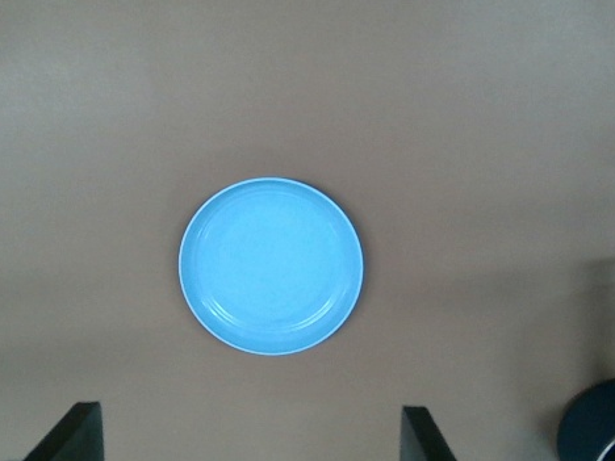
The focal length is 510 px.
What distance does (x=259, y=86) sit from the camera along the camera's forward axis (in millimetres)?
530

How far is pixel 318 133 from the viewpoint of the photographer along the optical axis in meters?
0.540

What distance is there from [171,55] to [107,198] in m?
0.170

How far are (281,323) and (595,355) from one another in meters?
0.365

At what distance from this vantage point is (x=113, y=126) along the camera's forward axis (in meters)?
0.537

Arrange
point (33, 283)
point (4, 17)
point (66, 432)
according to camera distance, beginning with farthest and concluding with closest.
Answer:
point (33, 283), point (4, 17), point (66, 432)

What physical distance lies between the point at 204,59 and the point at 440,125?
0.256 metres

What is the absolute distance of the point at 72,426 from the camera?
5.12 inches

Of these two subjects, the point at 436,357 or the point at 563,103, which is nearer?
the point at 563,103

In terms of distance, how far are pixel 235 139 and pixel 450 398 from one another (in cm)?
38.9

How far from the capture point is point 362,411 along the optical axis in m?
0.609

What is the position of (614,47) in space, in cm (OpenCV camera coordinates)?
(31.1, -18.6, 52.4)

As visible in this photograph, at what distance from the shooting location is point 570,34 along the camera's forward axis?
0.521 metres

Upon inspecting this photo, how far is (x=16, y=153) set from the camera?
0.542 metres

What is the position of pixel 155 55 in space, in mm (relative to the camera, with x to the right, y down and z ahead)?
(-158, -182, 523)

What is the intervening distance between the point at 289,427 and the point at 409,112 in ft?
1.286

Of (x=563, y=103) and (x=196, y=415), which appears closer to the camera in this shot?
(x=563, y=103)

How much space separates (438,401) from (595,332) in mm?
195

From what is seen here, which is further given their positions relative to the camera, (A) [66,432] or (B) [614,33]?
(B) [614,33]

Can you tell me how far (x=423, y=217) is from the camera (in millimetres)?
560

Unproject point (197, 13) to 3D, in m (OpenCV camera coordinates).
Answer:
(-0.112, -0.221, 0.514)

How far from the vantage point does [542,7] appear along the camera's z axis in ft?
1.691

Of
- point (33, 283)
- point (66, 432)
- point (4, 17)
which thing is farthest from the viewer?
point (33, 283)
